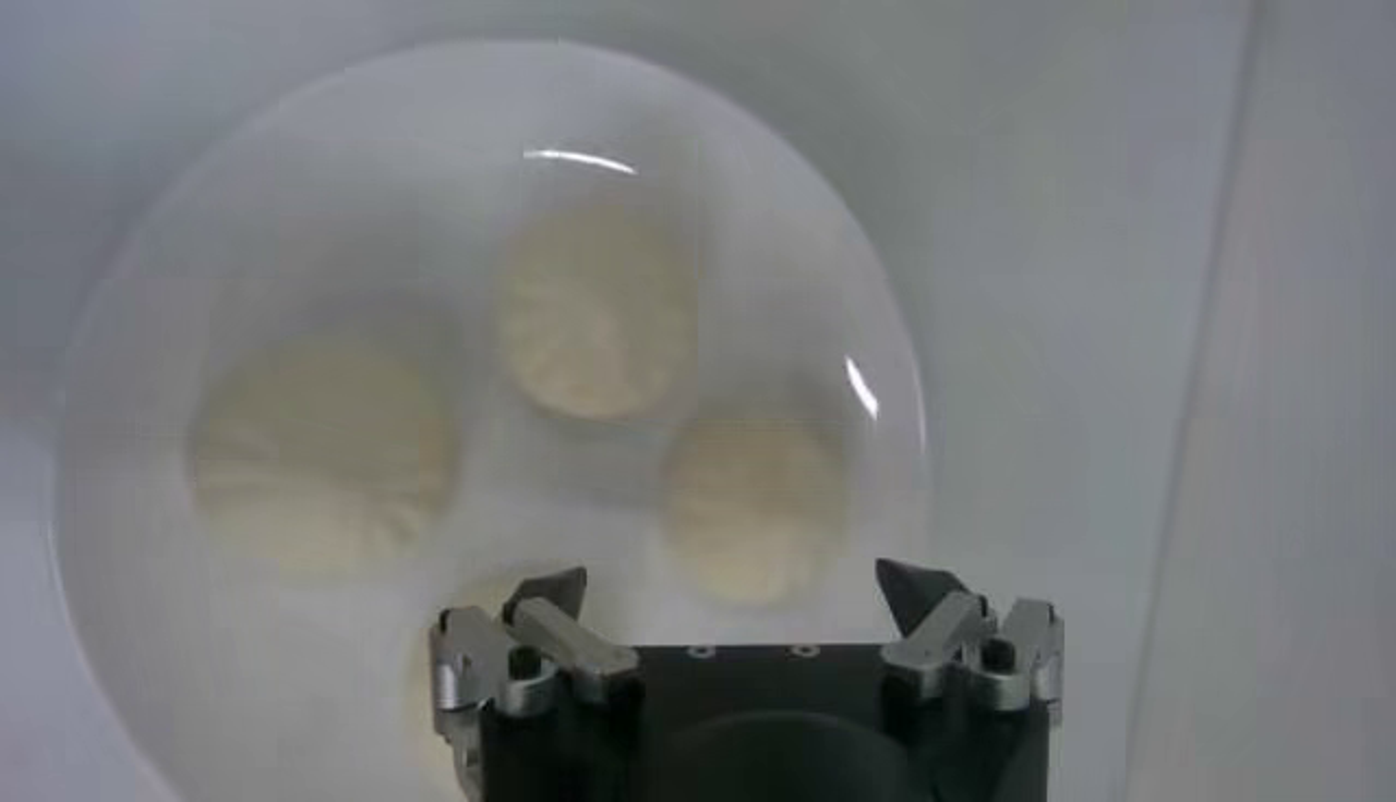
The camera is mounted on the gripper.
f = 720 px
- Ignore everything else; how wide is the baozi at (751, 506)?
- Looks like 81 mm.
